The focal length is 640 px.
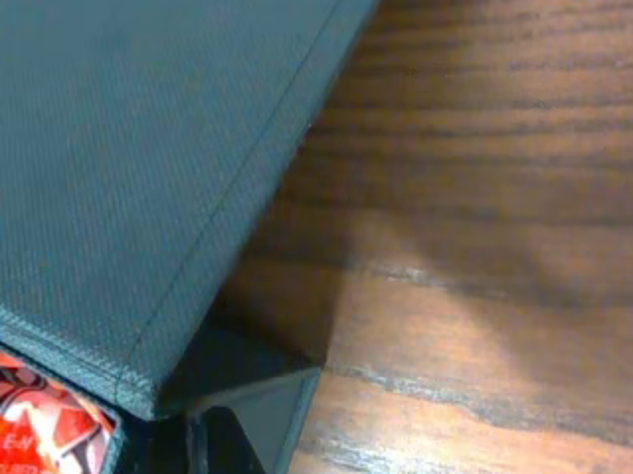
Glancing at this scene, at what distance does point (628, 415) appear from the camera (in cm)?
14.0

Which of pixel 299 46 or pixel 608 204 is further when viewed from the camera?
pixel 608 204

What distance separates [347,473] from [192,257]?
0.080 m

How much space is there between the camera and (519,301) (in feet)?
0.481

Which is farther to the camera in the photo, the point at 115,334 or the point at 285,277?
the point at 285,277

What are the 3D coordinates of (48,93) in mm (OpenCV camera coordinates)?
(-49, -26, 110)

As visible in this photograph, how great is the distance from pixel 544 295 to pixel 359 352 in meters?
0.041

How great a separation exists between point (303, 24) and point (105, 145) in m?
0.042

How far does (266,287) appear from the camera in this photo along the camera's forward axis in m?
0.163

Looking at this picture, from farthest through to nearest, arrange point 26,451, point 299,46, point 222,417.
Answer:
point 26,451 → point 299,46 → point 222,417

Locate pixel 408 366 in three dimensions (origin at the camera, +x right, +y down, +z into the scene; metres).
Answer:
(0.020, 0.029, 0.152)

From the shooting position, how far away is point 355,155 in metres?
0.159

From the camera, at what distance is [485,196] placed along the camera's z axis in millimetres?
150

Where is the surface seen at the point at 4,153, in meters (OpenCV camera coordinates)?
(-0.054, -0.015, 0.103)

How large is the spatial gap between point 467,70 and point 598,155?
0.033 m

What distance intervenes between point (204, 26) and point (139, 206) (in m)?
0.039

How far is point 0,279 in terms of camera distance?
3.64 inches

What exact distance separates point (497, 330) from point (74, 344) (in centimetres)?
9.3

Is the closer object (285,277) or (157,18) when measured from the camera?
(157,18)

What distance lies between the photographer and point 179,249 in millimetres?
97

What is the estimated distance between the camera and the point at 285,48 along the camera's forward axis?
0.376 feet

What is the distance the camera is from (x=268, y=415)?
13.0cm

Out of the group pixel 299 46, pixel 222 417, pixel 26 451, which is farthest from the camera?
pixel 26 451
